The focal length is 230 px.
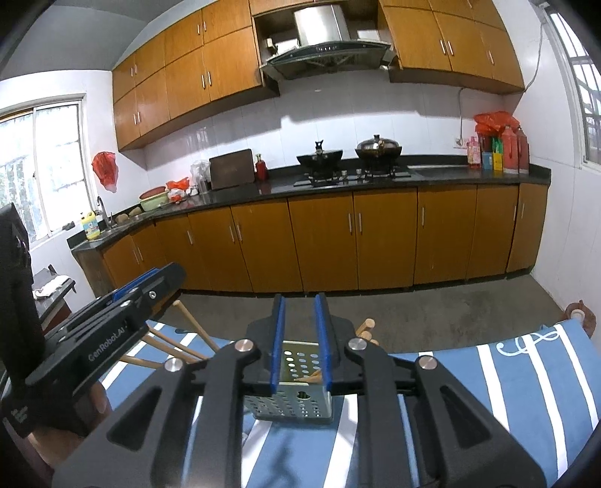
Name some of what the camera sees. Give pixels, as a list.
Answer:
- striped cloth (526, 375)

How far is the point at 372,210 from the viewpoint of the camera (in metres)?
1.247

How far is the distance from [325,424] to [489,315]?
1361 mm

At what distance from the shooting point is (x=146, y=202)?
1808mm

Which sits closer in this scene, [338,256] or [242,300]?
[338,256]

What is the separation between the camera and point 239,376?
66 millimetres

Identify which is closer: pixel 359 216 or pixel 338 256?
pixel 359 216

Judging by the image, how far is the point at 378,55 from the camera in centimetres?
106.3

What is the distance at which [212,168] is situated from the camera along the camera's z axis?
185.2 cm

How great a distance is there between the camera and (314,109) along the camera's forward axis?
1.559m

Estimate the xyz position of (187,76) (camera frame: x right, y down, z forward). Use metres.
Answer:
(-0.851, -1.276, 1.249)

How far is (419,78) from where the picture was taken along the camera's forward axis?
1175mm

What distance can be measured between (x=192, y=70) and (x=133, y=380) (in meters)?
1.883

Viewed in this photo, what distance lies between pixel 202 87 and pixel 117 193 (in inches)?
51.61

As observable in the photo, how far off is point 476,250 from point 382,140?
94.8 centimetres

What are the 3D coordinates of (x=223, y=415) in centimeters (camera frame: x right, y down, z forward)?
(-2.1, 4.7, 4.9)

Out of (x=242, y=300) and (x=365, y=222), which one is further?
(x=242, y=300)

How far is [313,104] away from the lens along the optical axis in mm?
1542
